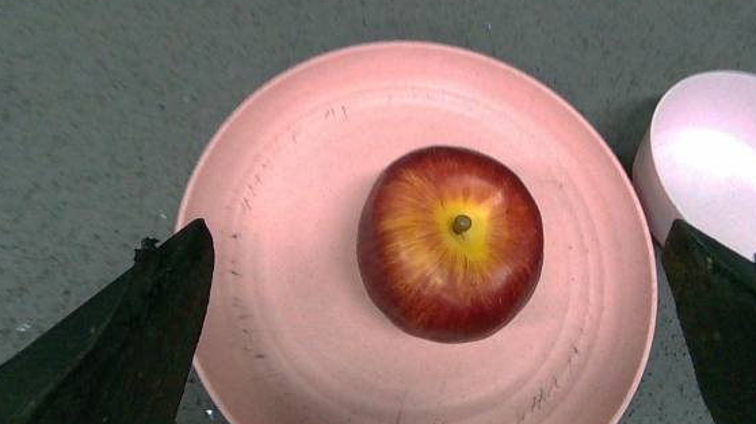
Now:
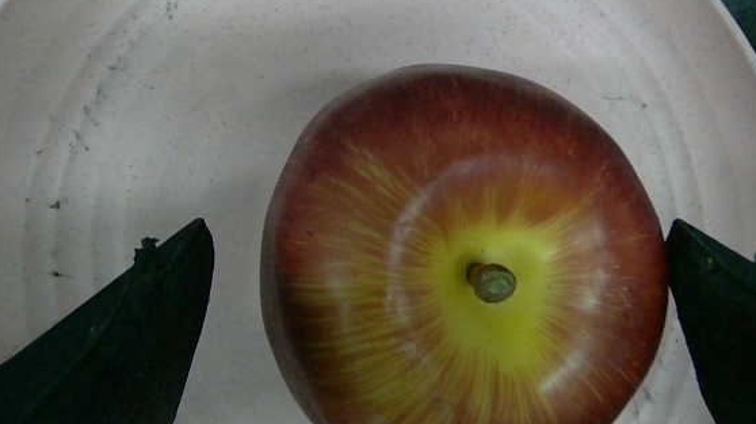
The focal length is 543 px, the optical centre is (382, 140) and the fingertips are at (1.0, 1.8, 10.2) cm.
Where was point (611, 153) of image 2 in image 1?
[510, 175]
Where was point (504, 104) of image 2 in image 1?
[463, 154]
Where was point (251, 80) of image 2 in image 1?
[338, 172]
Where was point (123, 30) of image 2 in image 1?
[270, 146]
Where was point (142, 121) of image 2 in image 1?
[279, 193]
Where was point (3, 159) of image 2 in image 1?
[212, 209]
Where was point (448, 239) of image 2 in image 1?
[443, 206]
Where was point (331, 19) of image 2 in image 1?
[380, 141]
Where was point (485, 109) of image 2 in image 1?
[456, 156]
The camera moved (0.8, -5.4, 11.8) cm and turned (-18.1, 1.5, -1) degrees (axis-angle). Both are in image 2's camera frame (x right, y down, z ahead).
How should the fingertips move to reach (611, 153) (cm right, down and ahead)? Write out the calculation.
In image 1: (510, 175)
Lens distortion: small
Corrected for the turn = (510, 175) rotated by (18.1, -1.5, 1) degrees = (499, 3)
Shift in y = 3 - 153 = -150 px
Pixels from centre = 3 - 140 = -137 px
Depth = (focal length * move down - pixels from centre * move ahead) / shift = (543 * (-5.4) - (-137) * 11.8) / (-150) = (-2932.2 - (-1616.6)) / (-150) = -1315.6 / (-150) = 8.8 cm
Right of the camera = (x - centre x) * depth / focal length = (611 - 382) * 8.8 / 543 = 3.7 cm
Down from the camera = (y - centre y) * depth / focal length = (153 - 140) * 8.8 / 543 = 0.2 cm
Offset = (right, down, depth) - fingertips = (3.7, 0.2, 8.8) - (1.0, 1.8, 10.2) = (2.7, -1.6, -1.4) cm
If I closed now, would that point be between the fingertips? no
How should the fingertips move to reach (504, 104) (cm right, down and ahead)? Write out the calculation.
In image 1: (463, 154)
Lens distortion: small
Corrected for the turn = (463, 154) rotated by (18.1, -1.5, 1) degrees = (453, -20)
Shift in y = -20 - 104 = -124 px
Pixels from centre = -20 - 140 = -160 px
Depth = (focal length * move down - pixels from centre * move ahead) / shift = (543 * (-5.4) - (-160) * 11.8) / (-124) = (-2932.2 - (-1888)) / (-124) = -1044.2 / (-124) = 8.4 cm
Right of the camera = (x - centre x) * depth / focal length = (504 - 382) * 8.4 / 543 = 1.9 cm
Down from the camera = (y - centre y) * depth / focal length = (104 - 140) * 8.4 / 543 = -0.6 cm
Offset = (right, down, depth) - fingertips = (1.9, -0.6, 8.4) - (1.0, 1.8, 10.2) = (0.9, -2.4, -1.8) cm
If I closed now, would that point be between the fingertips? no
